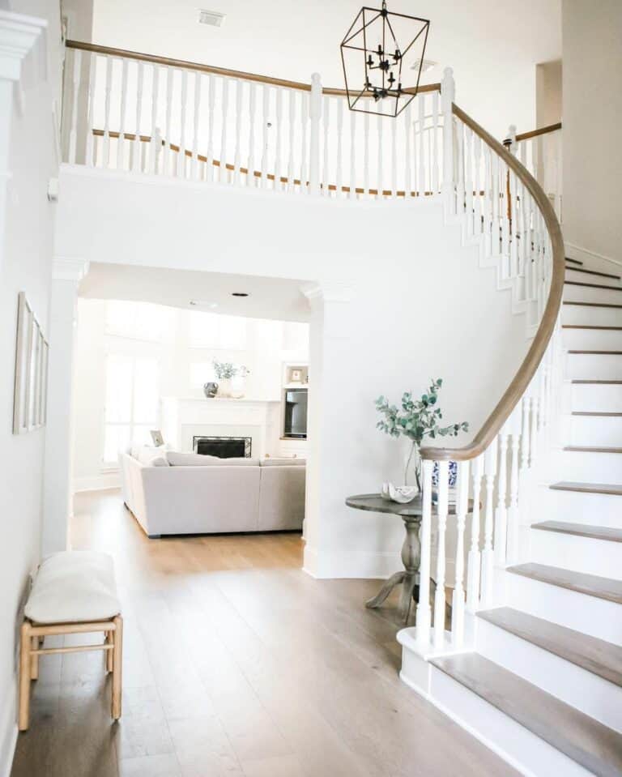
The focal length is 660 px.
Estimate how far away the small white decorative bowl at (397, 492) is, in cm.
423.8
